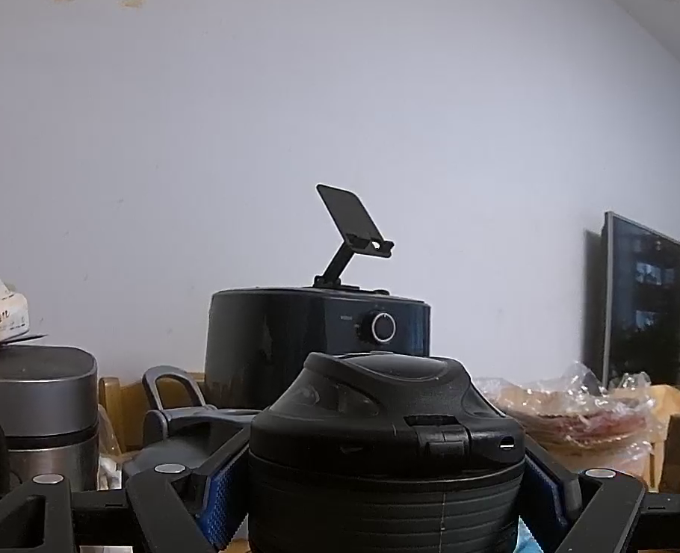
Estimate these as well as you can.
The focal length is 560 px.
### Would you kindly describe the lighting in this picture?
The lighting is soft and rather dim, leaving the dark objects with little visible detail.

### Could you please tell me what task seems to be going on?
Gripping a black lidded container

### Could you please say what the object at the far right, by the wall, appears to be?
A flat-screen TV or monitor

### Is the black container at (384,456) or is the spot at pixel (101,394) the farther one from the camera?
the spot at pixel (101,394)

